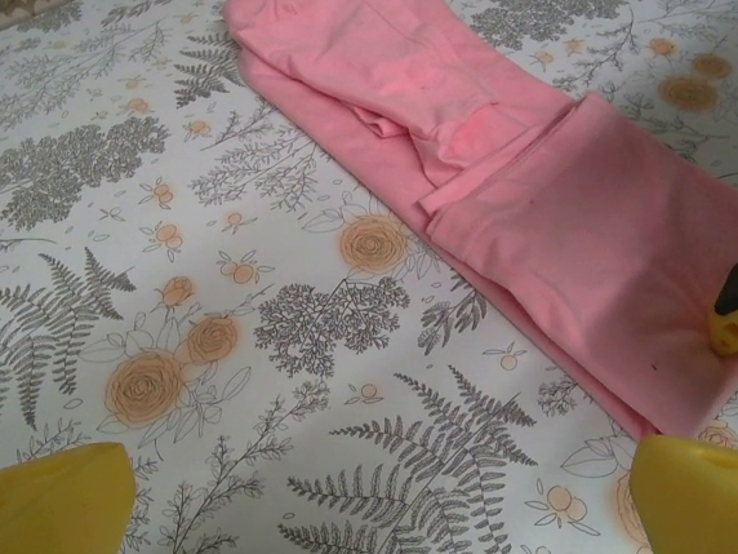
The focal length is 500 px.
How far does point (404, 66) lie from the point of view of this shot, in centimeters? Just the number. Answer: 36
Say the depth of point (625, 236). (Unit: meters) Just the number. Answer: 0.28
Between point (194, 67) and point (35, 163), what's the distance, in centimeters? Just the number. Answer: 14
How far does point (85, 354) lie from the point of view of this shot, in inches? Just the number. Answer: 11
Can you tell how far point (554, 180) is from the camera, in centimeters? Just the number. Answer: 30
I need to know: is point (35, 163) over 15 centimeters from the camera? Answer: Yes
